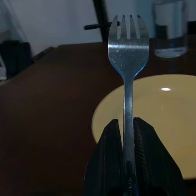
Q: What's the camera depth reading for the fork @ x=128, y=48 in centimeters?
A: 12.4 centimeters
Q: What's the range from the camera to the point at x=145, y=131 in centimeters?
A: 8.8 centimeters
Q: What depth does the camera see the point at x=188, y=47 at in centimeters?
A: 45.0 centimeters
